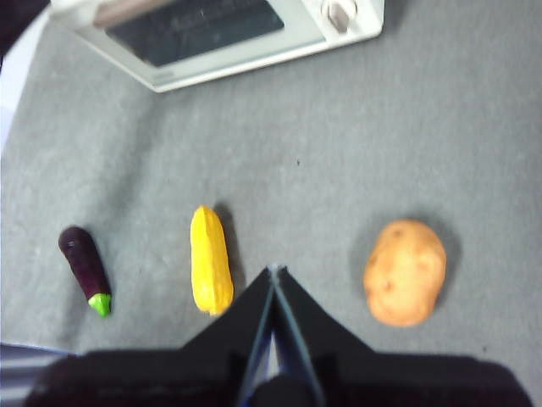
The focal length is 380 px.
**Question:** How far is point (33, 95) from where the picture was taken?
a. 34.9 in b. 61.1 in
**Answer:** a.

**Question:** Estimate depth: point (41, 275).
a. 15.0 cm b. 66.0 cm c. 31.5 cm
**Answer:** b.

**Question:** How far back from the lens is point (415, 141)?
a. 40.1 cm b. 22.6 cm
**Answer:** a.

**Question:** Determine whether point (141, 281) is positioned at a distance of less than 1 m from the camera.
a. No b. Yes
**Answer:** b.

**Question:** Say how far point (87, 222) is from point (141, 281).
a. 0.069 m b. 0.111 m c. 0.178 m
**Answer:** c.

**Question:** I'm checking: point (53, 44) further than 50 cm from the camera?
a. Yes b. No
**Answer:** a.

